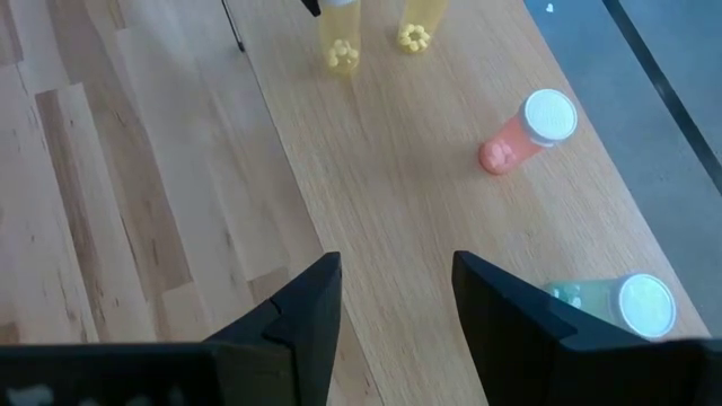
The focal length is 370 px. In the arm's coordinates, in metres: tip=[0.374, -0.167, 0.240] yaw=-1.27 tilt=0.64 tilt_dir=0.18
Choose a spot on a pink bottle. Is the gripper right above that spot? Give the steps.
Pink bottle: pixel (525, 135)
Going straight down, the gripper lands at: (371, 285)
Error right in the image ≈ 0.069 m
Error up in the image ≈ 0.069 m
Image right, in the arm's axes = (cos(yaw), sin(yaw)) = (cos(-1.27), sin(-1.27)) = (0.296, -0.955)
Image up, in the arm's axes = (-sin(yaw), cos(yaw)) = (0.955, 0.296)
Move = error right × image right + error up × image up = 0.069 × (0.296, -0.955) + 0.069 × (0.955, 0.296) = (0.086, -0.045) m
New position = tip + move = (0.374, -0.167) + (0.086, -0.045) = (0.460, -0.212) m
Length of the move = √(0.086² + (-0.045)²) = 0.097 m
Lined up (within 0.02 m)? 0.097 ≥ 0.02, so no
